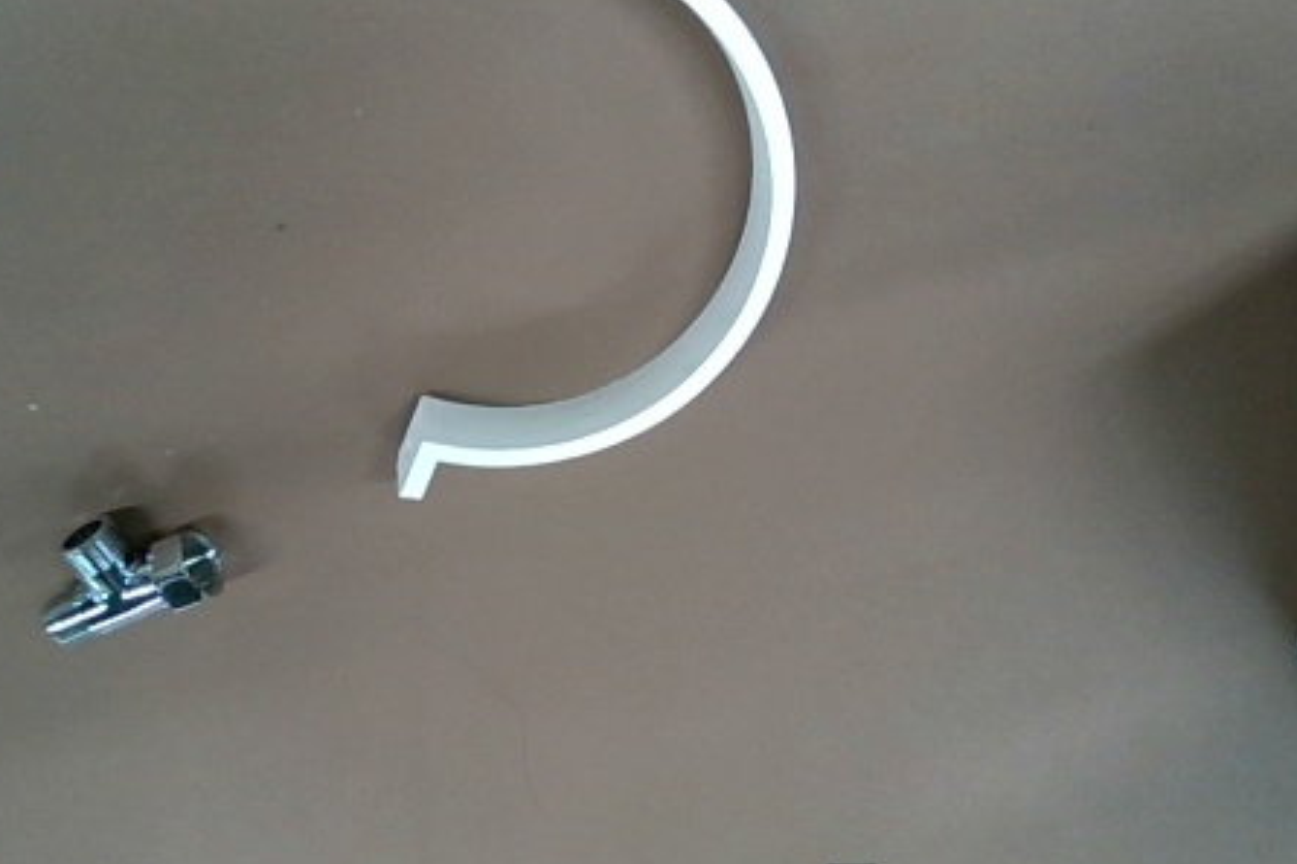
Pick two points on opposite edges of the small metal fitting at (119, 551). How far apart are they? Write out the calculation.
True span ~ 3.6 cm
Edges: (107, 513), (142, 617)
Apparent span = sqrt((142 - 107)**2 + (617 - 513)**2) = 110 px
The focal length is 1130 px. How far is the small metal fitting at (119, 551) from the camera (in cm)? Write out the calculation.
Distance = focal length * true span / apparent span = 1130 * 3.6 / 110 = 37.0 cm
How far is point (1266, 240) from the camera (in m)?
0.358
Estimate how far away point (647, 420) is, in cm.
34.7
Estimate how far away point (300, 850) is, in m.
0.462
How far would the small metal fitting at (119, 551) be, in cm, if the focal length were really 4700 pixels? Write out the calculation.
Distance = focal length * true span / apparent span = 4700 * 3.6 / 110 = 153.8 cm
